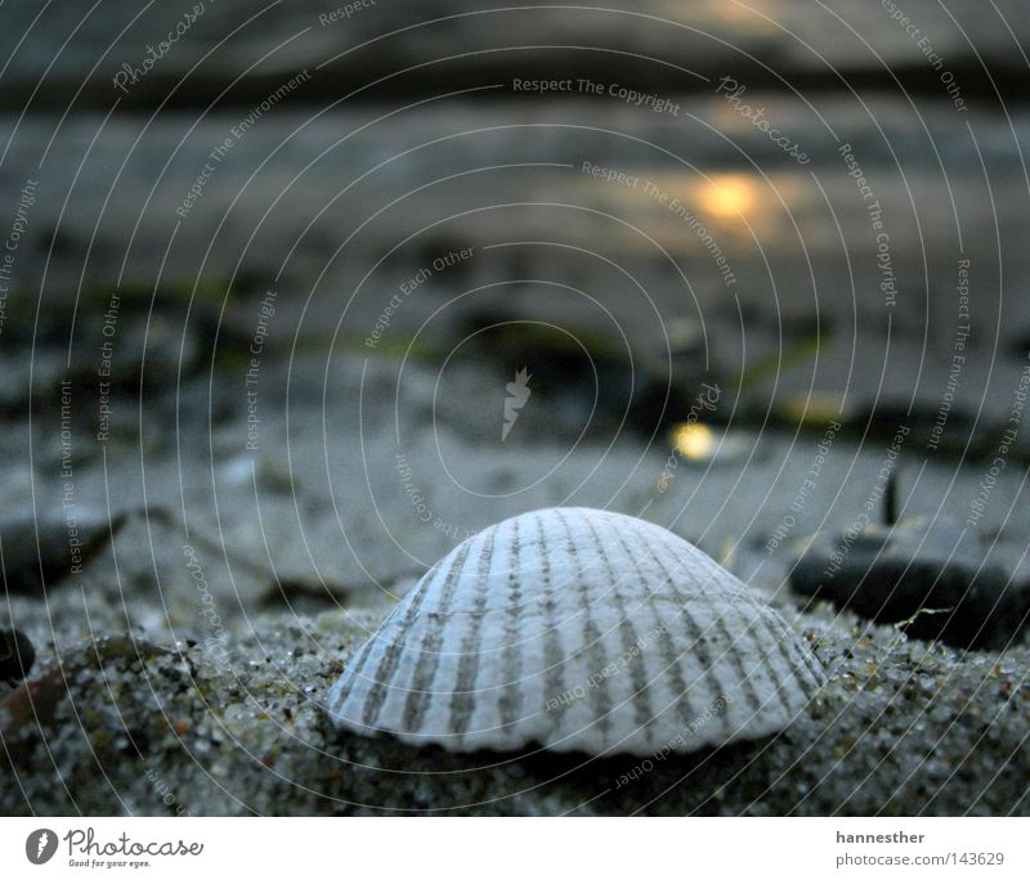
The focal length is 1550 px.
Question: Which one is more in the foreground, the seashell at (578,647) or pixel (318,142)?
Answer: the seashell at (578,647)

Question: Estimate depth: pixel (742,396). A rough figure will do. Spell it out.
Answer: one hundred twenty-seven millimetres

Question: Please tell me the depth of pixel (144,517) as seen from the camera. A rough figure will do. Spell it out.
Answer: one hundred twenty-seven millimetres

